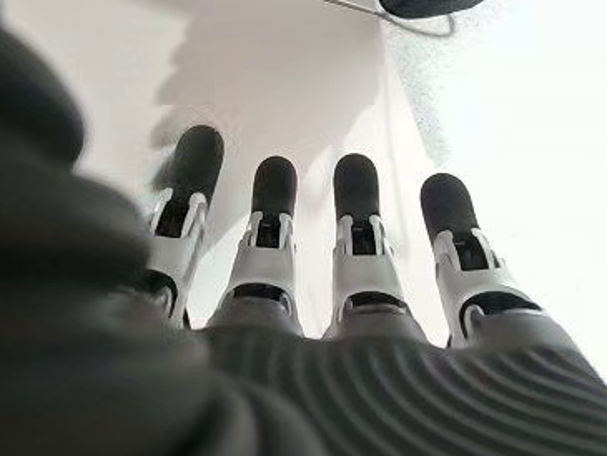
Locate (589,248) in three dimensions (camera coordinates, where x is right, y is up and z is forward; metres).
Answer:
(0.300, -0.021, 0.539)

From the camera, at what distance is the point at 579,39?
47.6cm

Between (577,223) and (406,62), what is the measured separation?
24.8 cm

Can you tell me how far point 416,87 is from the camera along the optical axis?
1.746 feet

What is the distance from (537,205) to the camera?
54.0 centimetres

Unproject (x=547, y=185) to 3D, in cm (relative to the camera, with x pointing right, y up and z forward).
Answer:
(25.6, 4.6, 53.1)

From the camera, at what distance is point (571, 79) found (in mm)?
490

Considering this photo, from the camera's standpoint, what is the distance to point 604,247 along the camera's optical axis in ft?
1.75

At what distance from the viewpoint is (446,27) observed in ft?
1.66

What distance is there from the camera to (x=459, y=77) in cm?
51.8

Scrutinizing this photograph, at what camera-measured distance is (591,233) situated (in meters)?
0.53

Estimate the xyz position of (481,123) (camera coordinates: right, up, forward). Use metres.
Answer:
(0.189, 0.112, 0.528)

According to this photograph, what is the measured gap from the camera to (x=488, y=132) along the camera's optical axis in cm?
53.0
